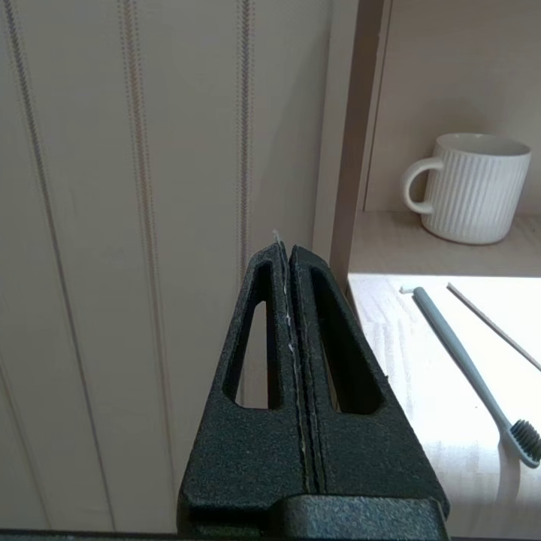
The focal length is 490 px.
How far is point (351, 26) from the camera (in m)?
0.372
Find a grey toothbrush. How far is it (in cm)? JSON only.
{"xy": [518, 433], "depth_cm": 31.6}
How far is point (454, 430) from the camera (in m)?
0.327
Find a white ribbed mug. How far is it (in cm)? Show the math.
Position in the image: (479, 164)
Edge pixels: (407, 170), (518, 199)
Apparent size = sqrt((518 - 407)^2 + (199 - 170)^2) = 115 px
Real size: about 12.0 cm
Depth = focal length * real size / apparent size = 490 * 12.0 / 115 = 51.1 cm
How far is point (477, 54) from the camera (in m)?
0.525
